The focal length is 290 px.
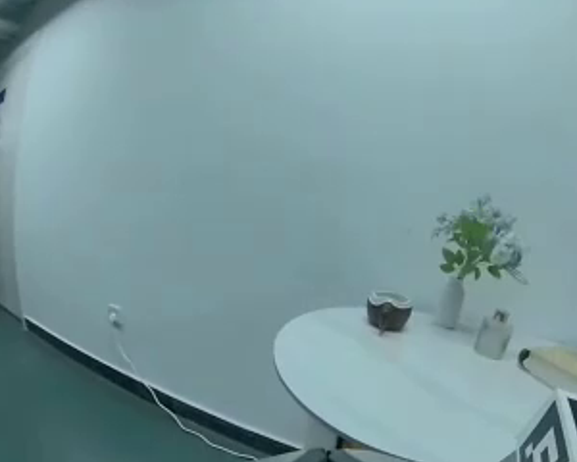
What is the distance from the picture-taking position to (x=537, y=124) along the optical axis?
649 mm

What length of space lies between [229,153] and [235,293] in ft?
1.565

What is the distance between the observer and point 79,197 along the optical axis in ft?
4.428

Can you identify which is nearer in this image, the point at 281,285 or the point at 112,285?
the point at 281,285

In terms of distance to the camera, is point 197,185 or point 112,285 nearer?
point 197,185

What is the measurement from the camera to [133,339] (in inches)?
48.35

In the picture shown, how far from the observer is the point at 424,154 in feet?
2.520

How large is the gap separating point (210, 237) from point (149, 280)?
375 millimetres

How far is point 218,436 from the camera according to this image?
1.038 m

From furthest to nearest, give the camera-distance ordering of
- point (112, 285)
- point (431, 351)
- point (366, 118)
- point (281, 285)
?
point (112, 285), point (281, 285), point (366, 118), point (431, 351)

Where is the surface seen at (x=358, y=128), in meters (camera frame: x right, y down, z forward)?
(0.195, -0.303, 0.838)

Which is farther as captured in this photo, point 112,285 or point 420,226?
point 112,285

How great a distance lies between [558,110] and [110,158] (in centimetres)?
163.5

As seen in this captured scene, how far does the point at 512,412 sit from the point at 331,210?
2.244 feet

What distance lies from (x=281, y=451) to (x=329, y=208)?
0.943 meters

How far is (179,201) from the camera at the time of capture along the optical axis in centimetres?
108.5

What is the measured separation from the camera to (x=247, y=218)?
3.190 feet

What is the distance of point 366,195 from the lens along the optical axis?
0.827 metres

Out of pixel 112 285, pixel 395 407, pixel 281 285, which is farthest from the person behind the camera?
pixel 112 285

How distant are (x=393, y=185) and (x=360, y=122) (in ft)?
0.683

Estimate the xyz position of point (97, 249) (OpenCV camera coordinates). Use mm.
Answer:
(-917, 47, 1297)

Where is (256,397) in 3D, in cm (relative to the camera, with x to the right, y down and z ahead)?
(-13.4, 62.3, 97.8)

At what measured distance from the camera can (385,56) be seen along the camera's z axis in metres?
0.809
